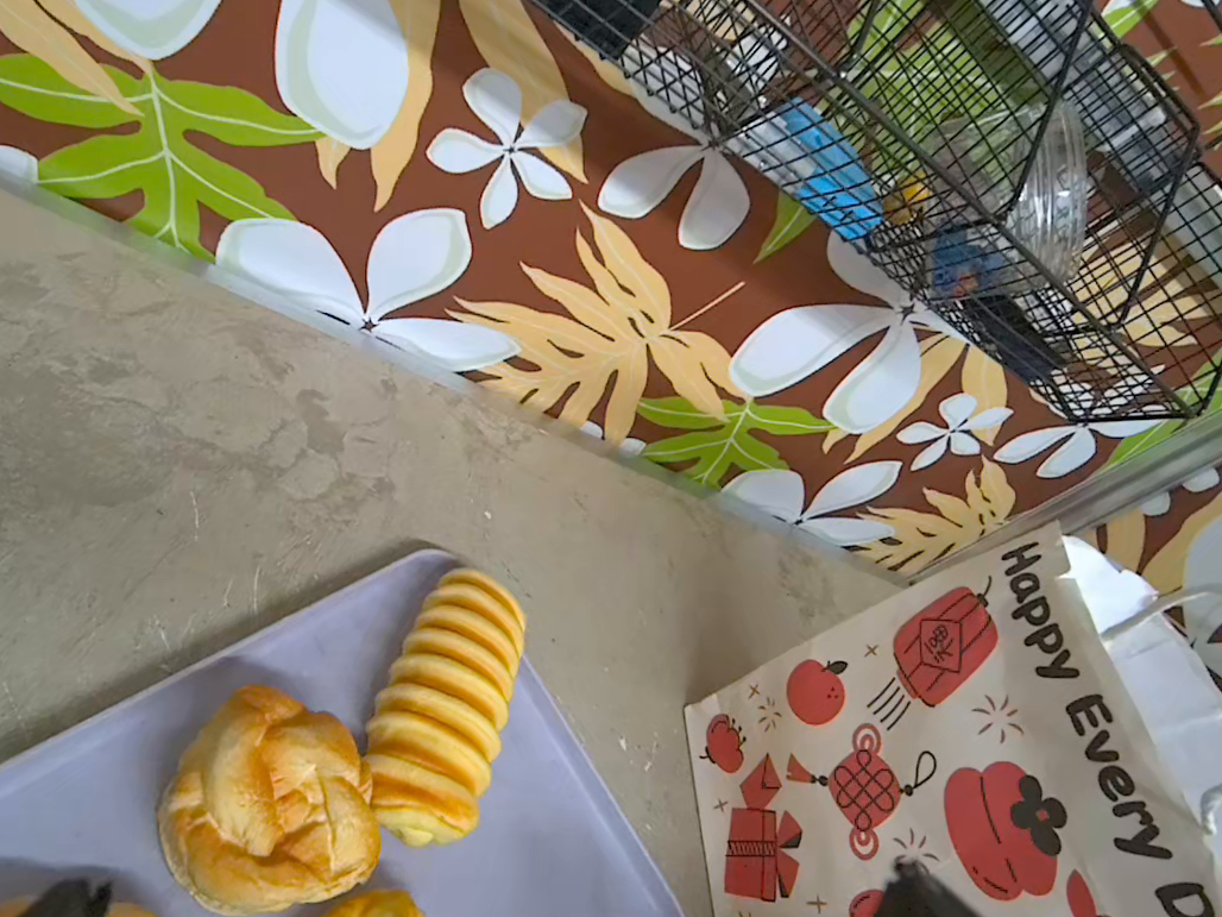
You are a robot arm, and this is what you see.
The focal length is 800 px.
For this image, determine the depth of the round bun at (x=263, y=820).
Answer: Somewhere near 31.4 centimeters.
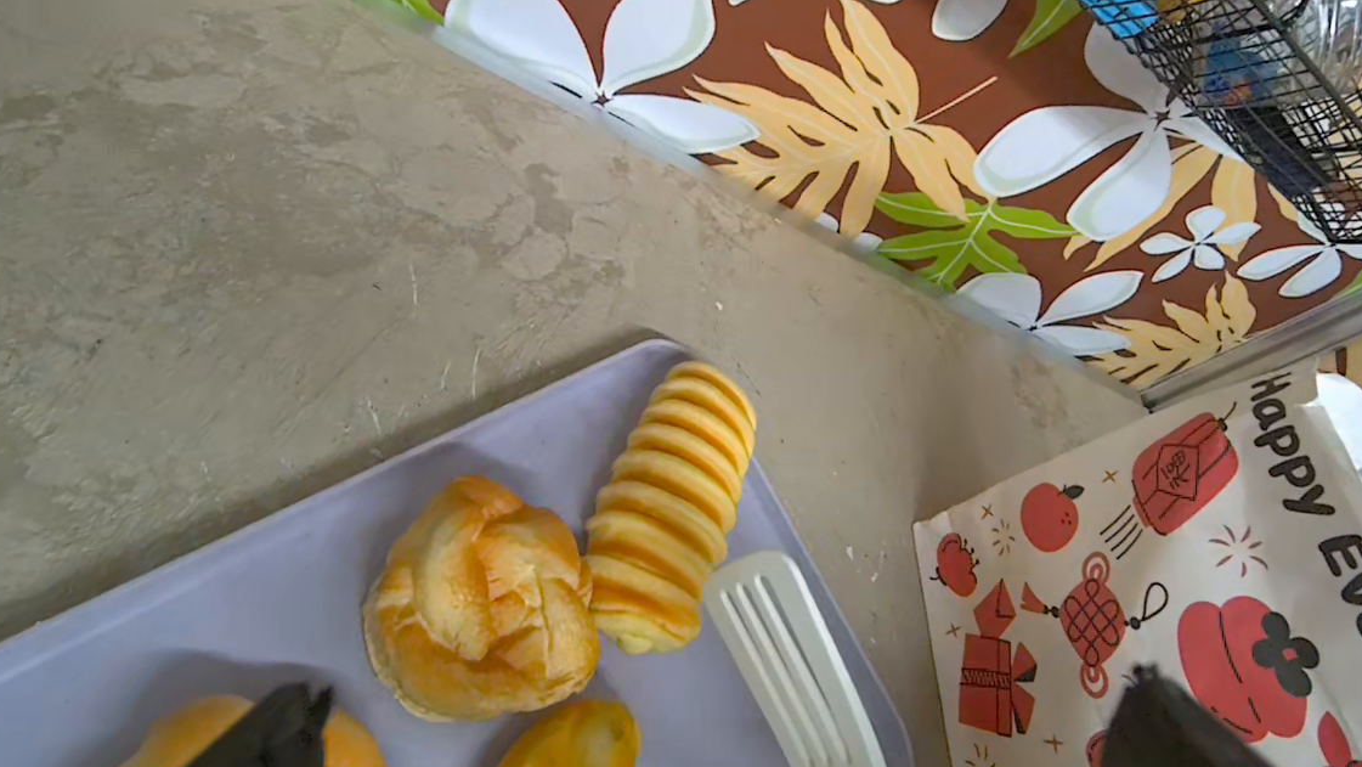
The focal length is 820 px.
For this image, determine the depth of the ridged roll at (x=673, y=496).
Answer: Somewhere near 38.7 centimeters.
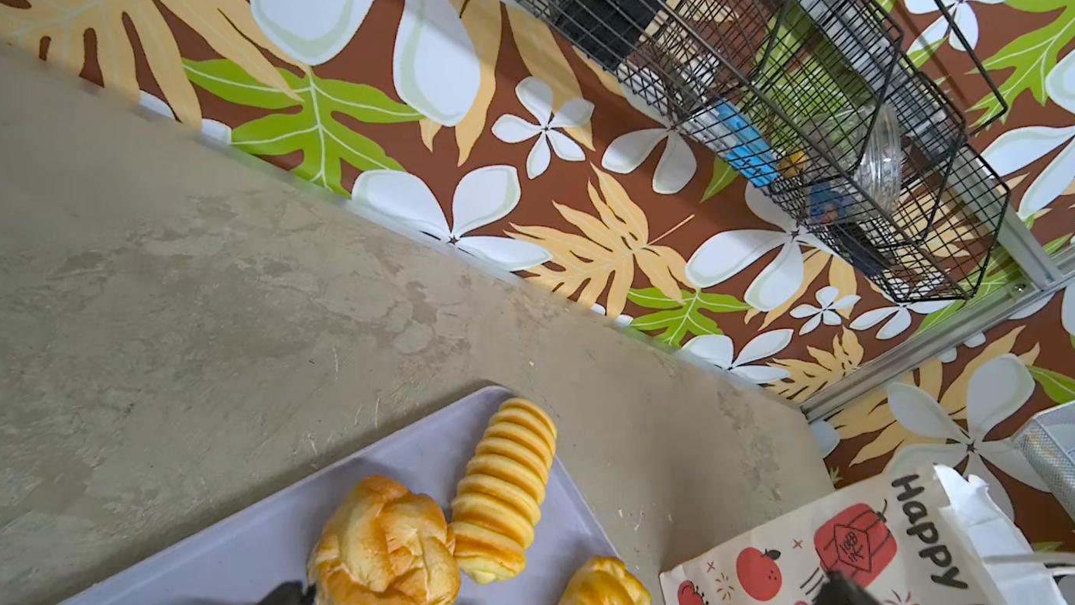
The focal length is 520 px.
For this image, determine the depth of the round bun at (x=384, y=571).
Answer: Somewhere near 30.4 centimeters.
